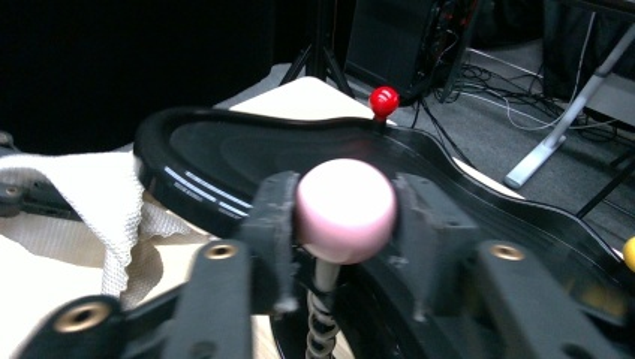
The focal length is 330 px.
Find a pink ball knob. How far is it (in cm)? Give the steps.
Position in the image: (345, 196)
Endpoints: (345, 159), (345, 264)
Apparent span = 264 - 159 = 105 px
True span ~ 3.0 cm
Distance from the camera = focal length * true span / apparent span = 330 * 3.0 / 105 = 9.4 cm
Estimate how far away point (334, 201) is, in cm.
8.8
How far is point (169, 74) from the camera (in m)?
1.11
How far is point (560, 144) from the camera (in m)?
1.56
